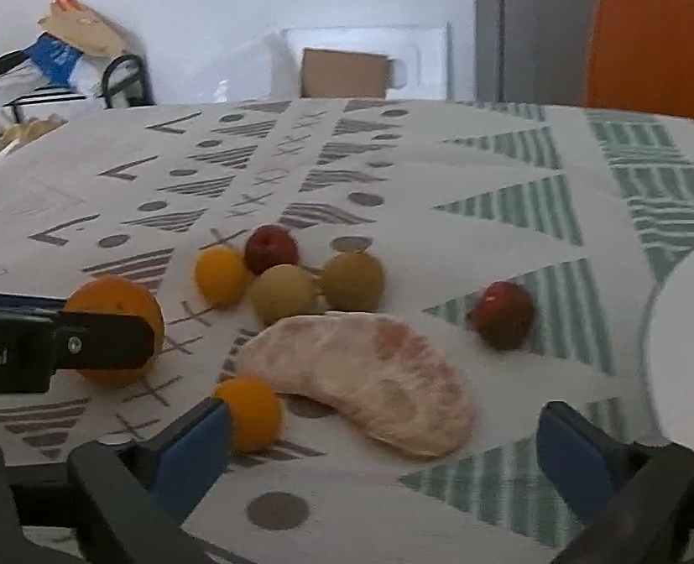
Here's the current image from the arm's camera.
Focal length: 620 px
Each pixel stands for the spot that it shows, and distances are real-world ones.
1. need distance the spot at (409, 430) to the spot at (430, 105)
~313 millimeters
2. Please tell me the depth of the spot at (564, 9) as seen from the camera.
~1408 millimeters
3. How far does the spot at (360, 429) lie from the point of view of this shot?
~205 millimeters
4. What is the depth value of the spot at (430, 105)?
~446 millimeters
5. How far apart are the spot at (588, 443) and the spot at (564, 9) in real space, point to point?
~1568 millimeters
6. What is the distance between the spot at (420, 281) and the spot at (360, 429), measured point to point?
~83 millimeters
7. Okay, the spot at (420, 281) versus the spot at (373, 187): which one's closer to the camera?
the spot at (420, 281)
